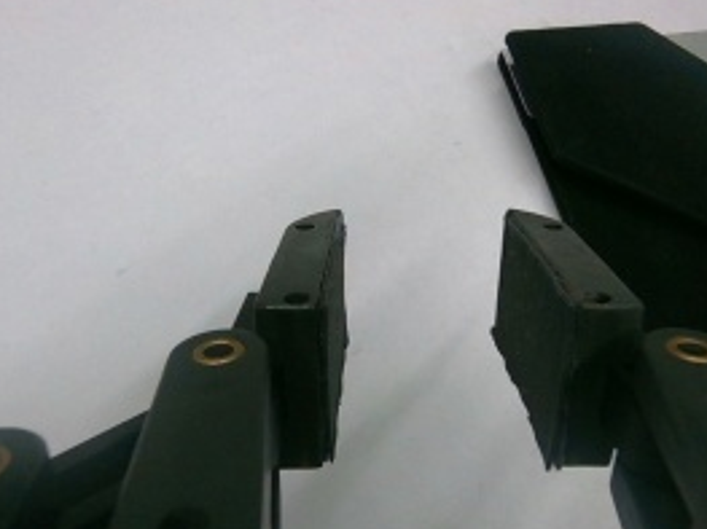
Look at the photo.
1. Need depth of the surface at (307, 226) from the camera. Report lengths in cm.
10.9 cm
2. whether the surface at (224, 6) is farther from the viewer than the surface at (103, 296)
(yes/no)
yes
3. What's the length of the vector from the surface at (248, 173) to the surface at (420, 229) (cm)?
5.1 cm
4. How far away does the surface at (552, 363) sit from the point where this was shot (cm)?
8.5 cm
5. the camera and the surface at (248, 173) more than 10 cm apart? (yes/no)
yes
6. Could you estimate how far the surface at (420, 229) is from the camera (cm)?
16.1 cm
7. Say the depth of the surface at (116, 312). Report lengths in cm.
14.6 cm
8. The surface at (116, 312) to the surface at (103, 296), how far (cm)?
0.6 cm
